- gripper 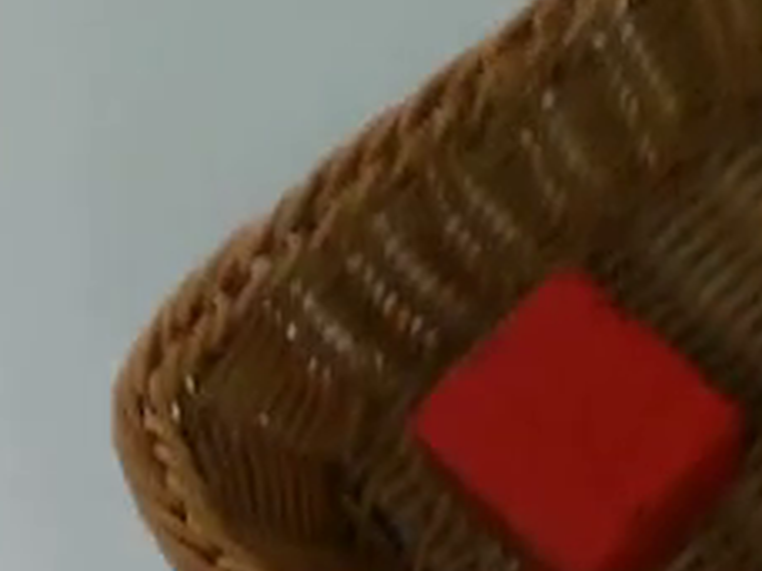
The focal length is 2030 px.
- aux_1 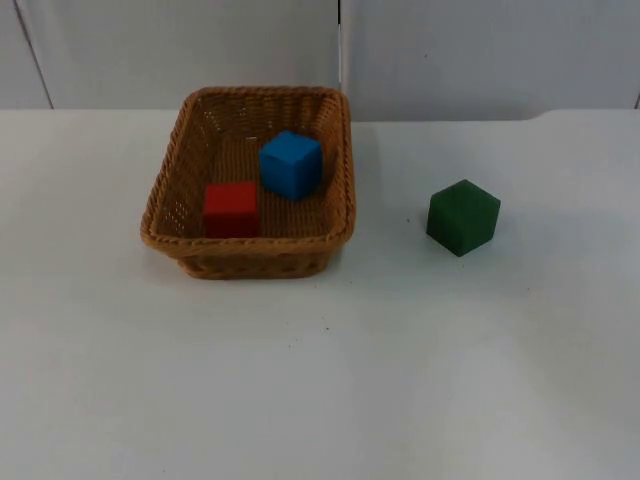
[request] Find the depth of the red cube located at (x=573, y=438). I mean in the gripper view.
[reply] 0.408 m.
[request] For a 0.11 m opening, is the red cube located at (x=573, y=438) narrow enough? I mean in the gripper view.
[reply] Yes.
